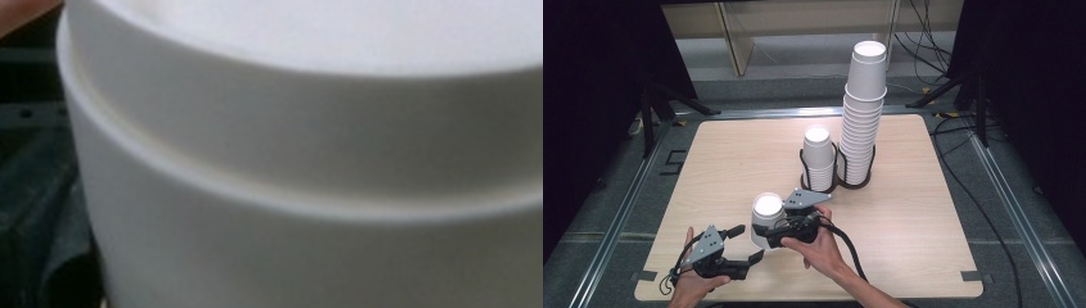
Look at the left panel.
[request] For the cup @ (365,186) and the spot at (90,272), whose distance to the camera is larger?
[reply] spot at (90,272)
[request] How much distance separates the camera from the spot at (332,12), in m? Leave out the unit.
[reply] 0.063
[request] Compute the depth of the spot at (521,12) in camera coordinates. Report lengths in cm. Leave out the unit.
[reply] 6.2
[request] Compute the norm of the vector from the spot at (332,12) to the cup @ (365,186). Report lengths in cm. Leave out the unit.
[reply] 2.4
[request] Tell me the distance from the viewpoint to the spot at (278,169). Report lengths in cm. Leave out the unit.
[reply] 4.8
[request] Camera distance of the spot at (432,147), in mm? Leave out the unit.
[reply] 45
